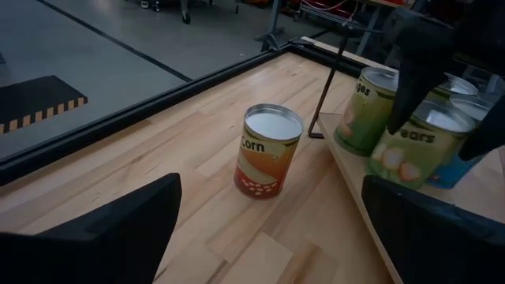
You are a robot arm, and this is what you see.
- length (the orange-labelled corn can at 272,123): 11.7 cm.
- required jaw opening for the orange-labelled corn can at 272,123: 5.9 cm.
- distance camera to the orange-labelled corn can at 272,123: 28.3 cm.
